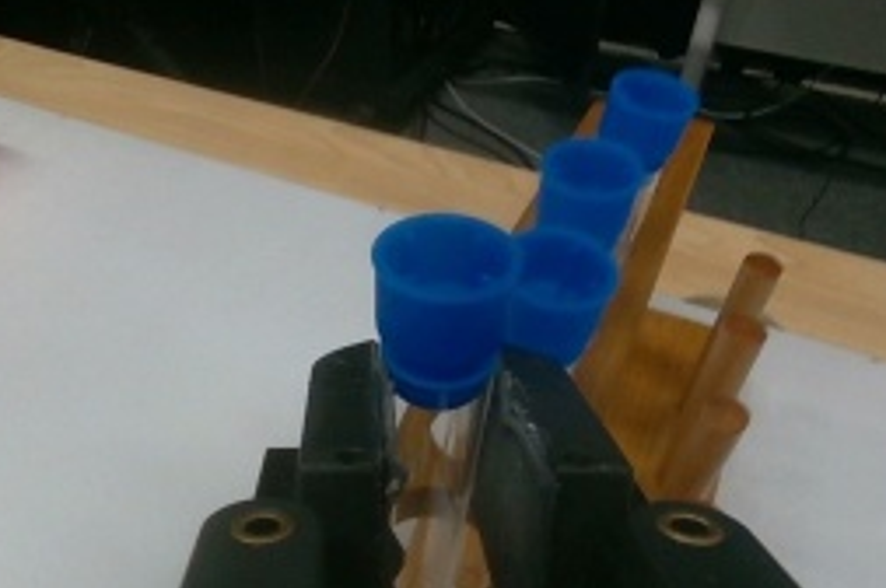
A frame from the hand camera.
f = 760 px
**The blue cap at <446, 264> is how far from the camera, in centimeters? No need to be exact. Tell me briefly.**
The range from the camera to the blue cap at <446, 264> is 8 cm.

